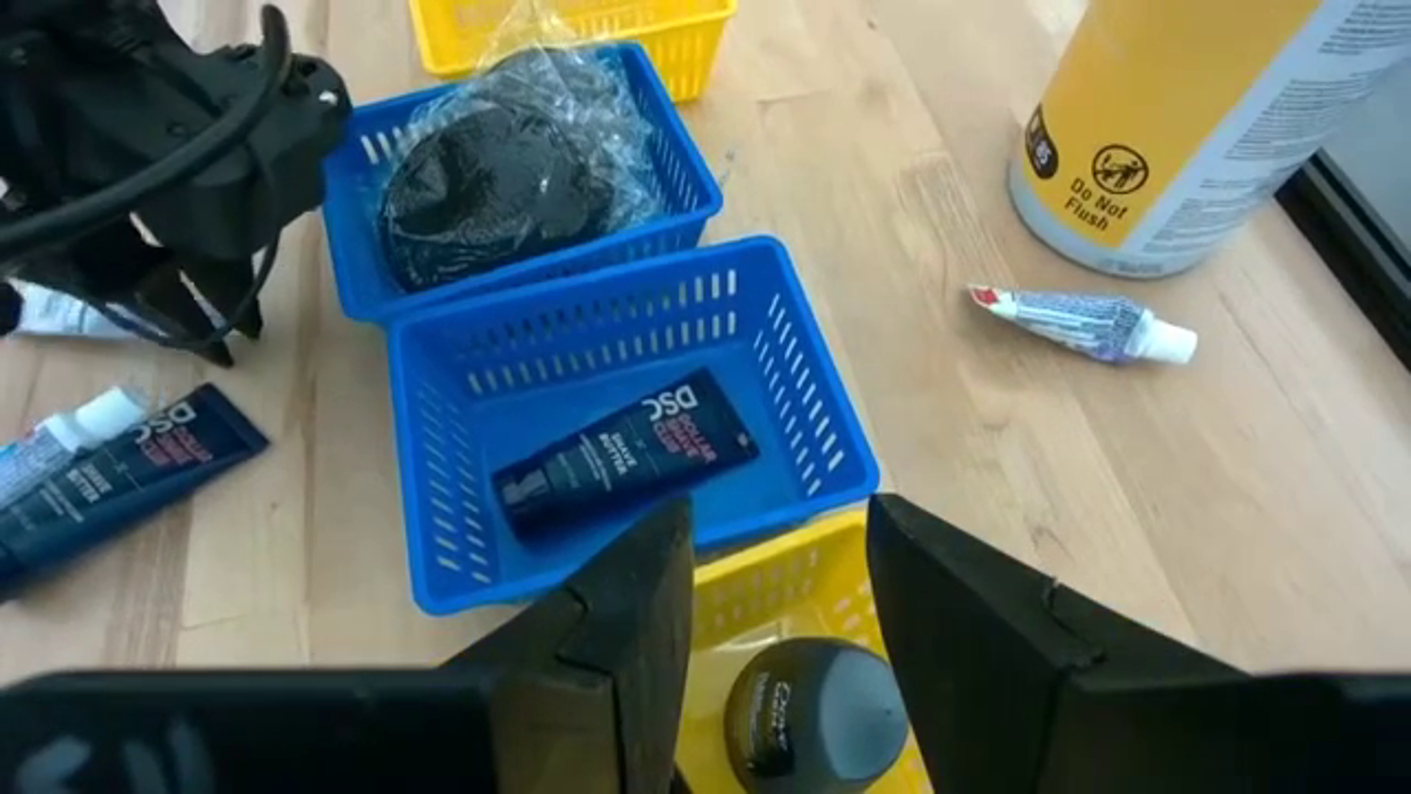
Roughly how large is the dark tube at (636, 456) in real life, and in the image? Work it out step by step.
True size ≈ 10.2 cm
Endpoints: (504, 519), (735, 409)
Size in pixels = √((735 − 504)² + (519 − 409)²) = 256 px
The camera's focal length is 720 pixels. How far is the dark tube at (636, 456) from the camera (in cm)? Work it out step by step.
Depth = focal length × true size / size in pixels = 720 × 10.2 / 256 = 28.7 cm
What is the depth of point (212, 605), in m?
0.268
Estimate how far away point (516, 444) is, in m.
0.297
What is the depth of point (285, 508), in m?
0.286
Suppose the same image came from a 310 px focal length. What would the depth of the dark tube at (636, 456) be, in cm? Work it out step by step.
Depth = focal length × true size / size in pixels = 310 × 10.2 / 256 = 12.4 cm
